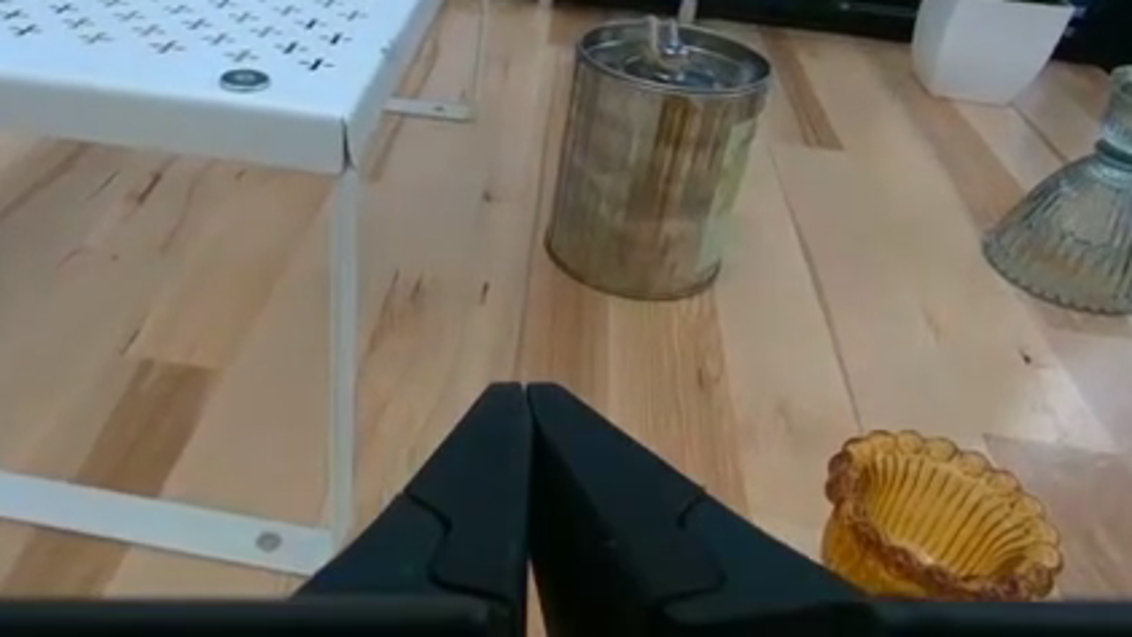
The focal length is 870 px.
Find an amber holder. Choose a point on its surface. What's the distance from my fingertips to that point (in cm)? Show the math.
Where the fingertips would meet: at (531, 430), depth ≈ 11.0 cm
Amber holder: at (942, 517), depth ≈ 17.1 cm
Forward = object depth − fingertip depth = 17.1 − 11.0 = 6.1 cm
Right of the fingertips ≈ 8.7 cm
Down from the fingertips ≈ 2.8 cm
Straight-line distance = √(forward² + right² + down²) = √(6.1² + 8.7² + 2.8²) = 11.0 cm
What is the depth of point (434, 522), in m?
0.07
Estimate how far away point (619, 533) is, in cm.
6.8
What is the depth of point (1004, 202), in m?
0.49
